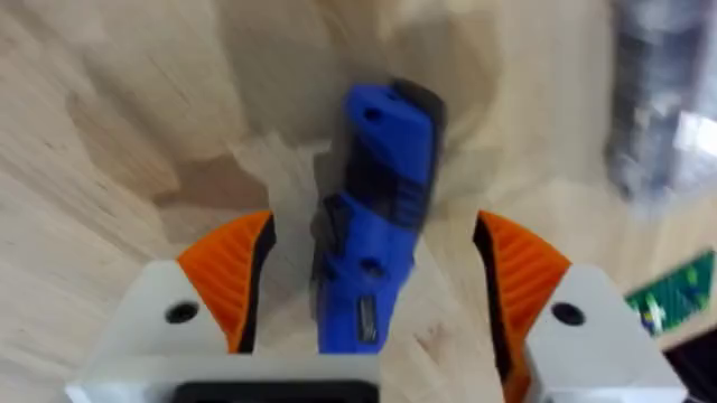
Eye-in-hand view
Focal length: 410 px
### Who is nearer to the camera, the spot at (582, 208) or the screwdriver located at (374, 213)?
The screwdriver located at (374, 213).

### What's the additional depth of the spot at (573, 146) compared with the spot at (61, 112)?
About 0.108 m.

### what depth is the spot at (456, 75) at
About 0.204 m.

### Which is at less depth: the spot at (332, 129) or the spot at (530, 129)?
The spot at (332, 129).

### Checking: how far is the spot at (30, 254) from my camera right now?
About 0.200 m.

